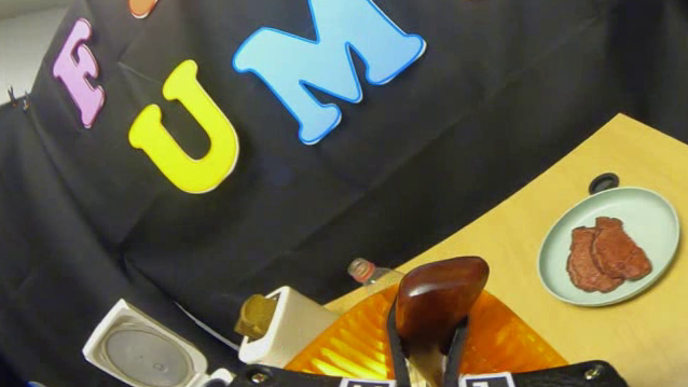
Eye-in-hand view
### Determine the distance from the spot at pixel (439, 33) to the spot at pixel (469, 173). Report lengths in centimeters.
Somewhere around 34.3 cm.

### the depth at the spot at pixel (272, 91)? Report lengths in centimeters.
Looks like 74.7 cm.

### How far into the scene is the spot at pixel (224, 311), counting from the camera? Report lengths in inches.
It's 39.7 in away.

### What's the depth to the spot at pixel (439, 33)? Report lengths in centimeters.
Maybe 61.1 cm.

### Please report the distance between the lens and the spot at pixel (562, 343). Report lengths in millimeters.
The camera is 328 mm from the spot at pixel (562, 343).

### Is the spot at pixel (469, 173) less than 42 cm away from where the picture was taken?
no

